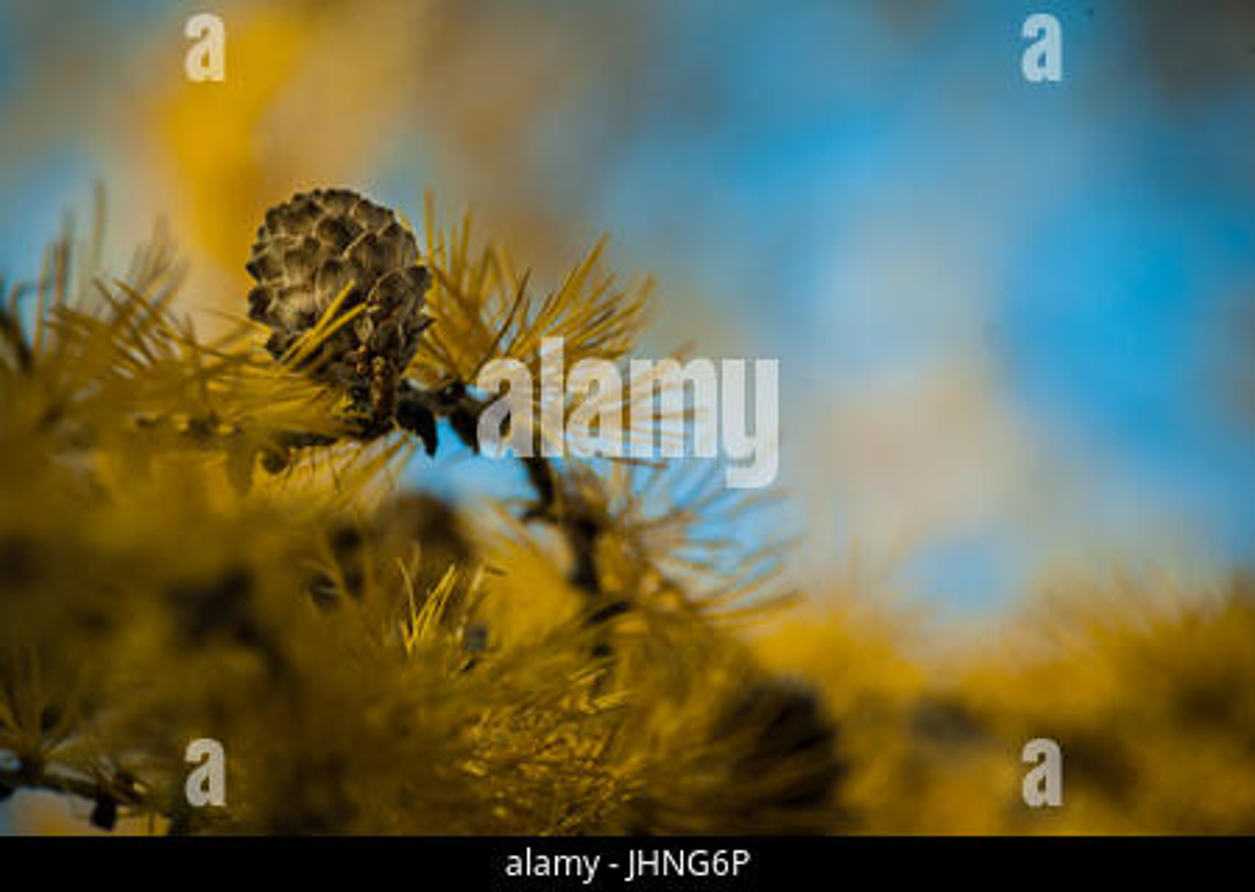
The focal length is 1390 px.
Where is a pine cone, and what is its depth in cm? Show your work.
Pixel: (330, 268)
Edges: (299, 193), (394, 419)
Span in pixels = √((394 − 299)² + (419 − 193)²) = 245 px
Real span ≈ 3.1 cm
Distance from the camera = focal length × real span / span in pixels = 1390 × 3.1 / 245 = 17.6 cm
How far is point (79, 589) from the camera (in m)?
0.13
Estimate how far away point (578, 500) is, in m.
0.23
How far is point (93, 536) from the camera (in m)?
0.13
